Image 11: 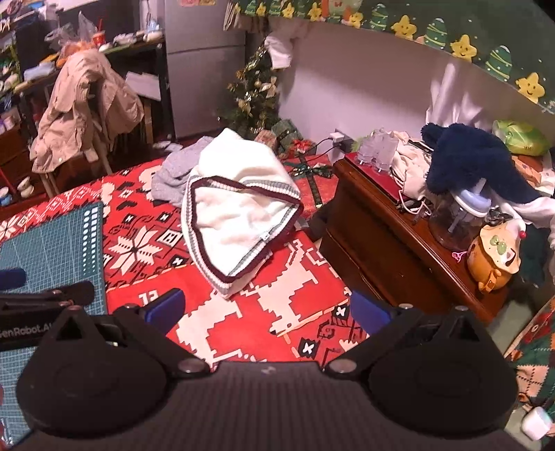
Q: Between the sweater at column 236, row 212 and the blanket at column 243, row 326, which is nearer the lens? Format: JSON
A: {"answer": "blanket"}
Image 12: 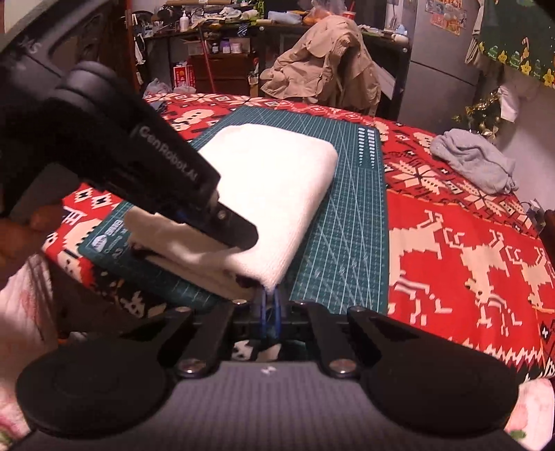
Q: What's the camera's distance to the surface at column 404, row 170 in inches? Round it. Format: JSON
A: {"answer_in": 14}
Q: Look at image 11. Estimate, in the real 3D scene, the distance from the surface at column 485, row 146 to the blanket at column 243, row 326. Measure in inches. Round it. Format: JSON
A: {"answer_in": 21}
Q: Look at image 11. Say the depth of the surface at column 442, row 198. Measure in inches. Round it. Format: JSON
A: {"answer_in": 17}
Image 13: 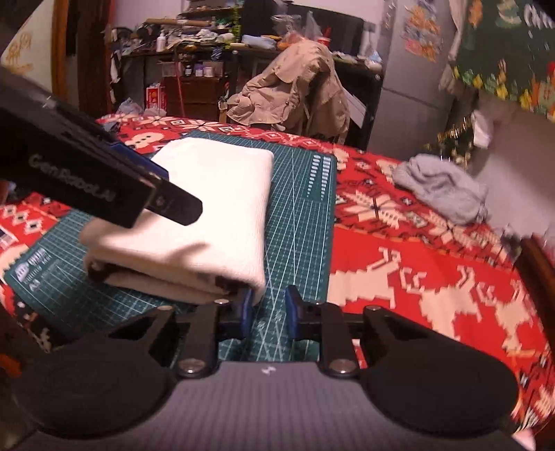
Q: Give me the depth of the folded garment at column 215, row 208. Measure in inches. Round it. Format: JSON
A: {"answer_in": 8}
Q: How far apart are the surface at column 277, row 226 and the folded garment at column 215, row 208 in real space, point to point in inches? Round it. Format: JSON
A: {"answer_in": 3}
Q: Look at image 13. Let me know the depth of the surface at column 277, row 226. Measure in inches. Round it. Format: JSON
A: {"answer_in": 11}
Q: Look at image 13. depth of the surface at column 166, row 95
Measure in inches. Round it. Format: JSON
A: {"answer_in": 70}
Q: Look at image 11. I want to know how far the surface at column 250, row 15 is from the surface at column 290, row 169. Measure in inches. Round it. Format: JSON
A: {"answer_in": 32}
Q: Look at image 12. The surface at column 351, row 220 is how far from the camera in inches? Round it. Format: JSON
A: {"answer_in": 10}
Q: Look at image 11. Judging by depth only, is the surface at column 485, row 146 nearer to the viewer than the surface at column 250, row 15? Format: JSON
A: {"answer": true}
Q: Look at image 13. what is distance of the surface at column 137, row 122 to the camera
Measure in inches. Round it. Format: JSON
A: {"answer_in": 22}
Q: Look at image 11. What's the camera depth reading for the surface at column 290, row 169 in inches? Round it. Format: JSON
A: {"answer_in": 41}
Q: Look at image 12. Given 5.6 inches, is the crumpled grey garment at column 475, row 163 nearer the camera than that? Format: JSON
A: {"answer": false}
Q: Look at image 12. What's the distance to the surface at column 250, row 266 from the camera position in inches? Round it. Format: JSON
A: {"answer_in": 6}
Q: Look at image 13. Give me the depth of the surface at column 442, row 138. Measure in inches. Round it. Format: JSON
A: {"answer_in": 46}
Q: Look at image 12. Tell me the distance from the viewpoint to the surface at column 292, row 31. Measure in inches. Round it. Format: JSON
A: {"answer_in": 52}
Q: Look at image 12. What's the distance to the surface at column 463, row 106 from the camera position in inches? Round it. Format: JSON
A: {"answer_in": 46}
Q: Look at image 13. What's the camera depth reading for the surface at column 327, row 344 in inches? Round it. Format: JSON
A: {"answer_in": 3}
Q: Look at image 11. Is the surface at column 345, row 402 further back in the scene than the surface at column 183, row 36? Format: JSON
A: {"answer": false}
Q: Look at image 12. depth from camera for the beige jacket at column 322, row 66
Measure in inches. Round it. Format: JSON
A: {"answer_in": 38}
